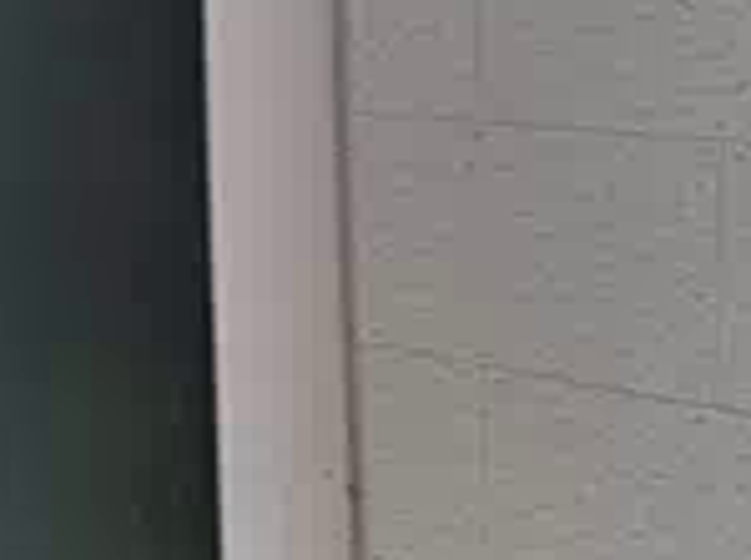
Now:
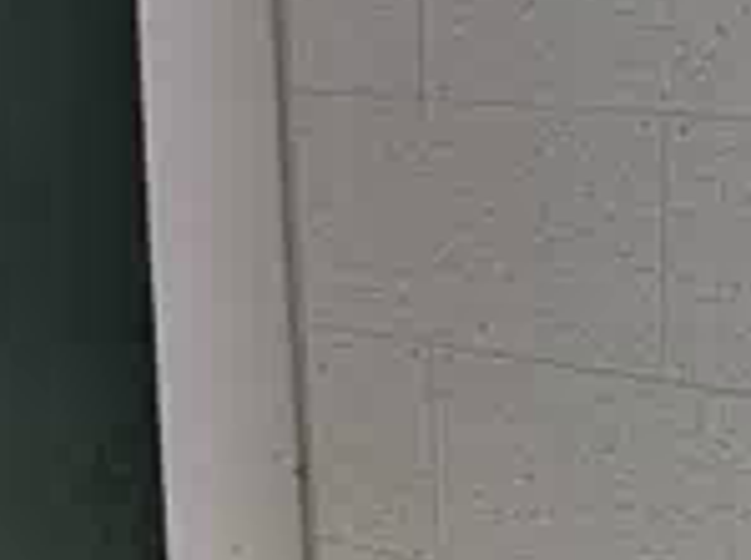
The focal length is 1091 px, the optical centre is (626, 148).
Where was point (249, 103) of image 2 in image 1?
[310, 124]
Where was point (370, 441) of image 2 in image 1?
[422, 460]
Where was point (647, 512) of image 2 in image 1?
[699, 538]
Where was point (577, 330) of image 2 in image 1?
[630, 355]
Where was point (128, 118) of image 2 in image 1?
[195, 140]
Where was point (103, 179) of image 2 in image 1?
[170, 199]
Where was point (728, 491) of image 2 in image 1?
out of view
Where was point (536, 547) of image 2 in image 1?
out of view
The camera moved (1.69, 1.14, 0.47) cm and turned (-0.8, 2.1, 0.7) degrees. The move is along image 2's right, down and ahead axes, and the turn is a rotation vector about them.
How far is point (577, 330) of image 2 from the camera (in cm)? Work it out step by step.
Same point in image 1: (630, 355)
Lens distortion: small
With the camera's turn undone = (630, 355) rotated by (0.8, -2.1, -0.7) degrees = (592, 340)
Disparity in x = 592 - 577 = 15 px
Pixels from centre = 592 - 626 = -34 px
Depth = (focal length × move right - pixels from centre × move ahead) / disparity = (1091 × 1.69 - (-34) × 0.47) / 15 = (1843.79 - (-15.98)) / 15 = 1859.77 / 15 = 124.0 cm
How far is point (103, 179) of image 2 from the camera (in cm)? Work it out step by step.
Same point in image 1: (170, 199)
Lens distortion: small
With the camera's turn undone = (170, 199) rotated by (0.8, -2.1, -0.7) degrees = (123, 190)
Disparity in x = 123 - 103 = 20 px
Pixels from centre = 123 - 626 = -503 px
Depth = (focal length × move right - pixels from centre × move ahead) / disparity = (1091 × 1.69 - (-503) × 0.47) / 20 = (1843.79 - (-236.41)) / 20 = 2080.2 / 20 = 104.0 cm
